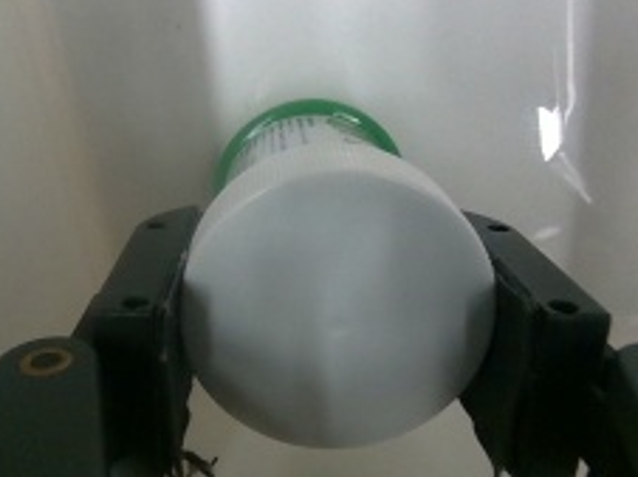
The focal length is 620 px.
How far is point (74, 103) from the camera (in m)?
0.134
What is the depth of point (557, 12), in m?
0.125
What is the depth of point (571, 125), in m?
0.136
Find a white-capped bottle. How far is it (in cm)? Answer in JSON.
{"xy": [334, 303], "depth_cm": 7.9}
